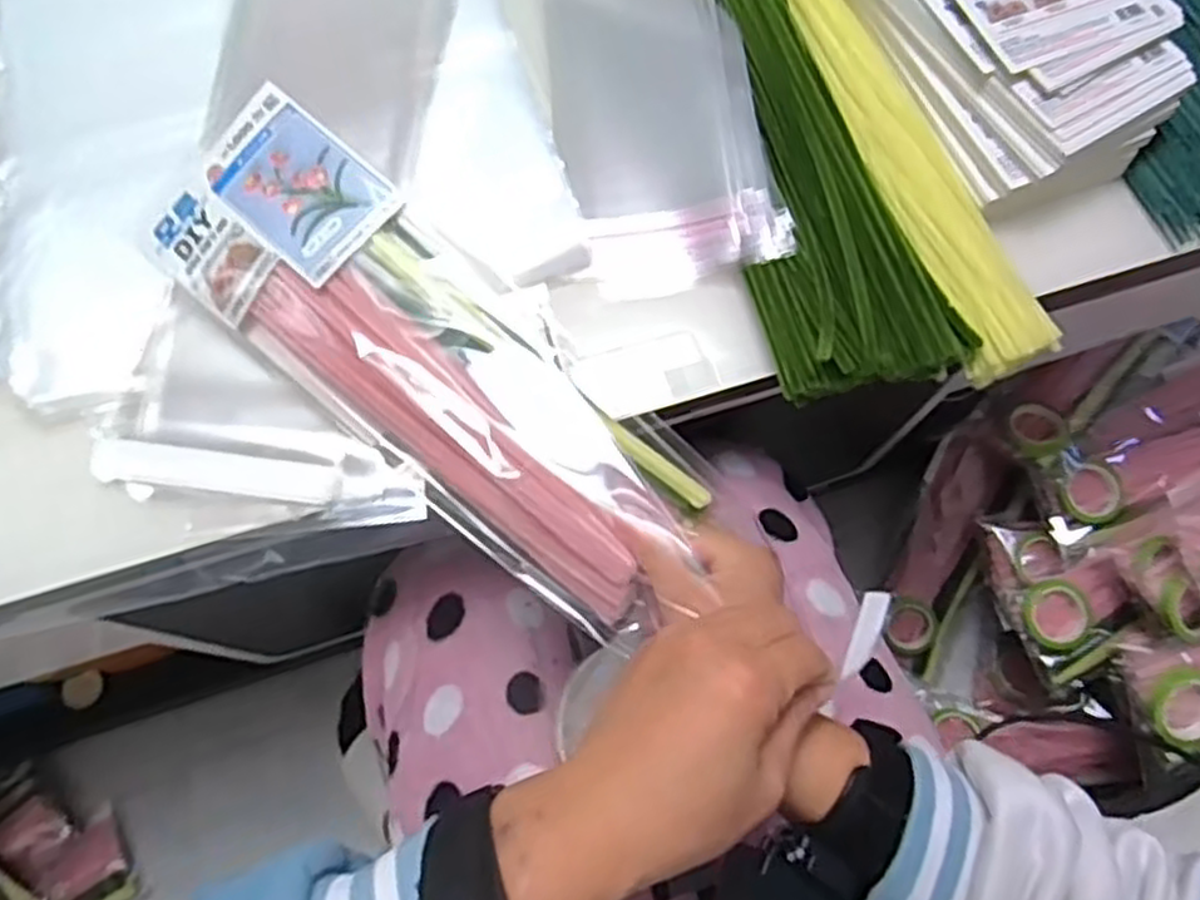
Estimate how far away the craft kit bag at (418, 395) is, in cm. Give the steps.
Endpoints: (214, 142), (678, 550)
Physical size ≈ 30.8 cm
Size in the image = sqrt((678 - 214)^2 + (550 - 142)^2) = 618 px
Focal length ≈ 880 px
Depth = focal length * physical size / size in the image = 880 * 30.8 / 618 = 43.9 cm
